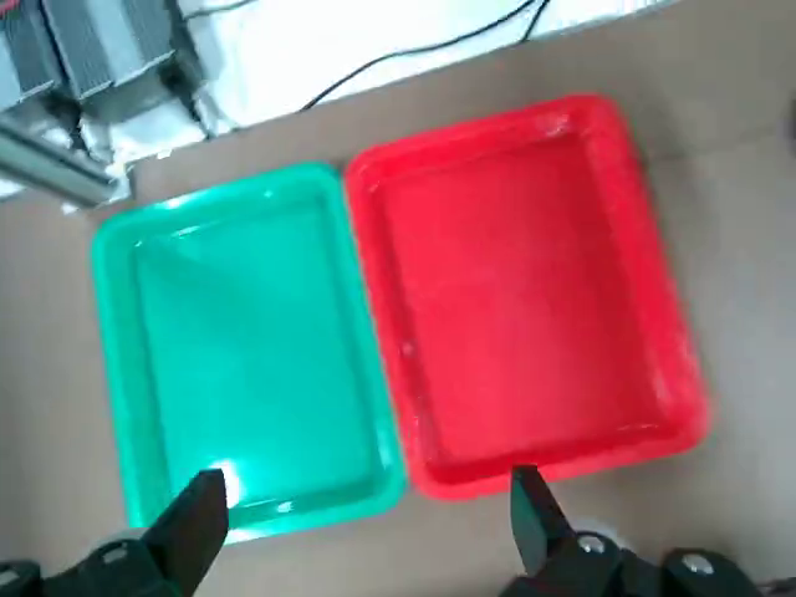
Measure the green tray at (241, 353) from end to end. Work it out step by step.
Physical size: about 32.8 cm
Endpoints: (199, 192), (275, 532)
Size in pixels = sqrt((275 - 199)^2 + (532 - 192)^2) = 348 px
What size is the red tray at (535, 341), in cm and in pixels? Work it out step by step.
Physical size: about 33.1 cm
Endpoints: (483, 120), (568, 477)
Size in pixels = sqrt((568 - 483)^2 + (477 - 120)^2) = 367 px
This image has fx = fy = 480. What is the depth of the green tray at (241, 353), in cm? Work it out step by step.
Distance from the camera = focal length * physical size / size in pixels = 480 * 32.8 / 348 = 45.2 cm
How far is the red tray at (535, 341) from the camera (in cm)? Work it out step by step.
Distance from the camera = focal length * physical size / size in pixels = 480 * 33.1 / 367 = 43.3 cm
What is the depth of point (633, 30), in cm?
48.2
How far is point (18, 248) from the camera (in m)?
0.52
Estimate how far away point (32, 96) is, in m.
0.48
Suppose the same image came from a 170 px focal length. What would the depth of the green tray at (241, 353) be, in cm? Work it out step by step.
Distance from the camera = focal length * physical size / size in pixels = 170 * 32.8 / 348 = 16.0 cm
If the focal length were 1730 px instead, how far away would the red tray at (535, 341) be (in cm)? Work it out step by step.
Distance from the camera = focal length * physical size / size in pixels = 1730 * 33.1 / 367 = 156.0 cm
